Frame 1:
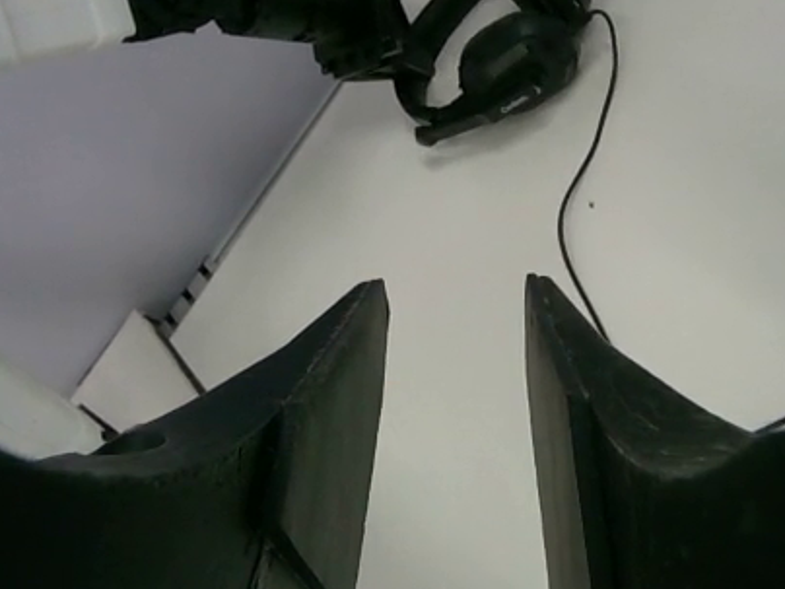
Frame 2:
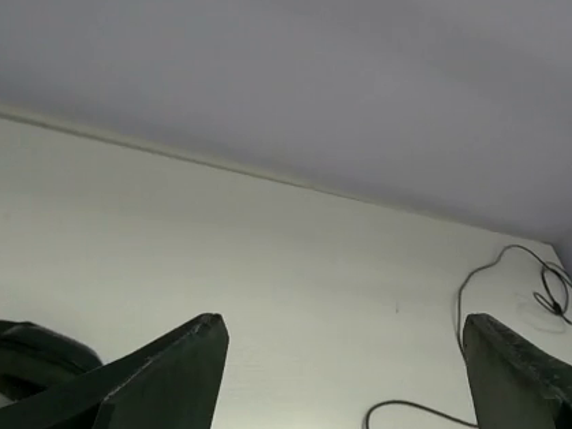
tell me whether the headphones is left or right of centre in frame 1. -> right
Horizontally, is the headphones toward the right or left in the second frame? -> left
